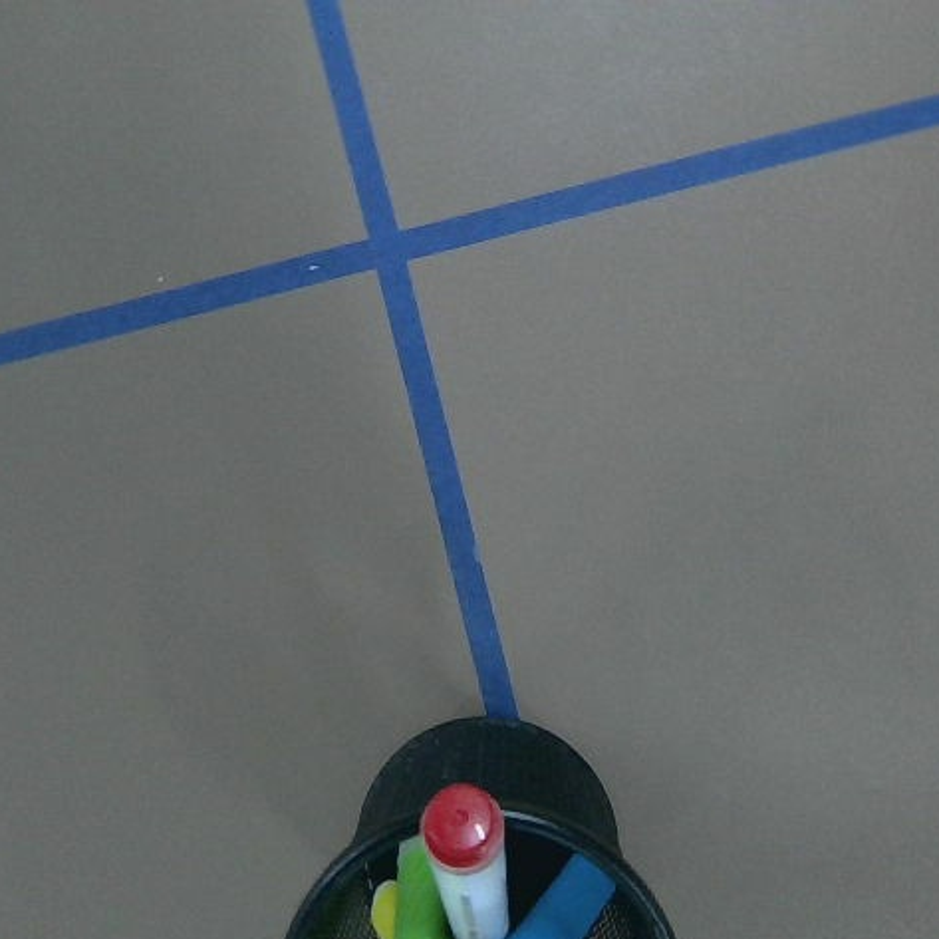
Prompt: In the wrist camera's frame, what's the left/right, up/down and forward/back translation from the green highlighter at (419, 914) to the red cap at (463, 824)?
[A] 1.3 cm right / 4.8 cm down / 6.6 cm back
[B] 1.3 cm right / 4.8 cm up / 6.6 cm back
Response: [B]

Prompt: So the gripper opens to 3 cm. Is the red cap at (463, 824) too wide for it?
[A] Yes
[B] No
Response: [B]

